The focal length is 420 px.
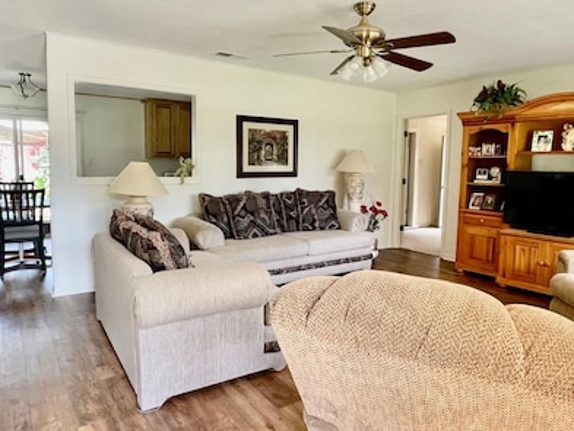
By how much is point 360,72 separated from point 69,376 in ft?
8.95

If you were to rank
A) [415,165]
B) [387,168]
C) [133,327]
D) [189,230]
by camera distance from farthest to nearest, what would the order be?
[415,165], [387,168], [189,230], [133,327]

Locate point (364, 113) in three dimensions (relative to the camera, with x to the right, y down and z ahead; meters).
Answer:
(1.14, -1.50, 6.02)

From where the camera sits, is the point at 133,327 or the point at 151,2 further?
the point at 151,2

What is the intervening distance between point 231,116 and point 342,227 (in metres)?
1.86

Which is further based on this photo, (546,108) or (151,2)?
(546,108)

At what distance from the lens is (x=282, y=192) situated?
5.24 metres

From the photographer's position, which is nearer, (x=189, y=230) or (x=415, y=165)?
(x=189, y=230)

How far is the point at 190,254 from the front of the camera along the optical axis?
9.91ft

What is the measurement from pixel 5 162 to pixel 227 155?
4.24 m

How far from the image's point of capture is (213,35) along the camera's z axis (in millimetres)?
3651

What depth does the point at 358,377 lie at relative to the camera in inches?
41.8

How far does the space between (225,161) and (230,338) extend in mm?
2799

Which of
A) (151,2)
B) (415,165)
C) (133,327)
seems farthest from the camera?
(415,165)

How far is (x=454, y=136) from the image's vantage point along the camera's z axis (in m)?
5.55

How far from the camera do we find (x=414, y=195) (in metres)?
8.64

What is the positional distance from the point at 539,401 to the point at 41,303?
13.5ft

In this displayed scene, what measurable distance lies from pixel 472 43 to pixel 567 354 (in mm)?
3552

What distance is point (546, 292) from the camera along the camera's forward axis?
4.18m

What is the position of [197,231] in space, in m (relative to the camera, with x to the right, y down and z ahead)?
(-0.83, 0.14, 4.03)

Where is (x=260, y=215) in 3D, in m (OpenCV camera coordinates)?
(-0.28, -0.01, 4.63)

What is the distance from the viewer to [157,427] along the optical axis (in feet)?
7.00

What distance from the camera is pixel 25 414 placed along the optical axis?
2.24 metres
